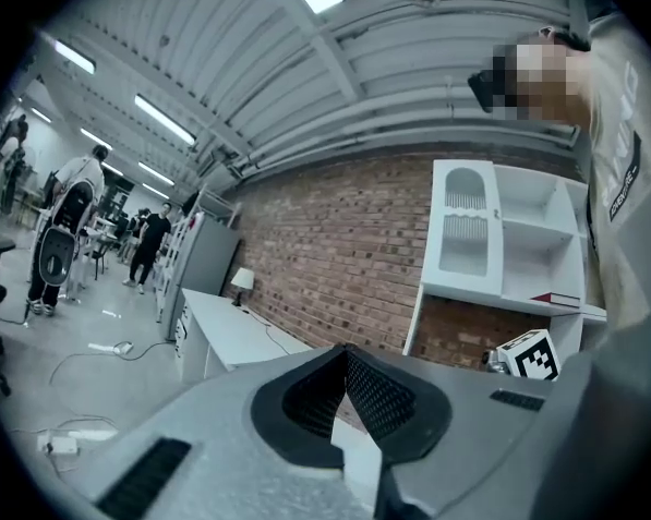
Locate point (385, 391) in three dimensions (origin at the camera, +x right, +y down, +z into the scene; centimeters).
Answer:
(2.7, 6.3, 6.2)

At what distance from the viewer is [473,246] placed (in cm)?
48.6

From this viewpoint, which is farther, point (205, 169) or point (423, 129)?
point (205, 169)

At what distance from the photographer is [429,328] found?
0.73m

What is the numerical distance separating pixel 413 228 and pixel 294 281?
0.97 metres

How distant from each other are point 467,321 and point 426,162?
1143 mm

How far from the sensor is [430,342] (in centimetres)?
69.9

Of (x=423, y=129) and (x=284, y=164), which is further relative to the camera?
(x=284, y=164)

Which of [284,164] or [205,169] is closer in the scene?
[284,164]

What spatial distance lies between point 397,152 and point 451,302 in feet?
4.22

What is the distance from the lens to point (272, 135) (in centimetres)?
200.4

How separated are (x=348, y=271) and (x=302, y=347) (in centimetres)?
58.8

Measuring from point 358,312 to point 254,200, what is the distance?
218.8 centimetres

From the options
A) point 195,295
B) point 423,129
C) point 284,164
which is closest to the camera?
point 423,129

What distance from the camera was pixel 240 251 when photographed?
78.68 inches

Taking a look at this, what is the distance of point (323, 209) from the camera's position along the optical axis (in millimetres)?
1433

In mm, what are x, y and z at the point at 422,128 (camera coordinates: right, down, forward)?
(753, -1070, 987)

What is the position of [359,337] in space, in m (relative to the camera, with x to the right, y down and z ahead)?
(0.197, 0.464, 0.914)

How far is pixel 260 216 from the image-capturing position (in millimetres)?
2014

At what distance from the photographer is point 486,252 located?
1.477 ft

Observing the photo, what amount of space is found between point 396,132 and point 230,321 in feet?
6.34

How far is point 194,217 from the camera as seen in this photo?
1.74 meters

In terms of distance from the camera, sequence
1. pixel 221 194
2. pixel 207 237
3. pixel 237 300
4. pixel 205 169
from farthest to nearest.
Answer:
pixel 221 194, pixel 205 169, pixel 207 237, pixel 237 300
